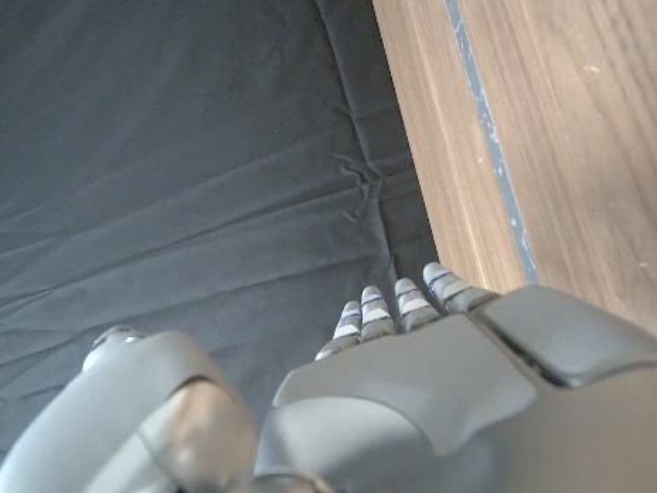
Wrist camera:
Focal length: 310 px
[request] What's the camera depth reading for the spot at pixel [292, 237], in centimetres? Number only.
[reply] 52.5
[request] What's the camera depth reading for the spot at pixel [332, 95], in centimetres? Number only.
[reply] 55.5
[request] What's the camera depth reading for the spot at pixel [330, 267], in centimetres? Number only.
[reply] 50.7
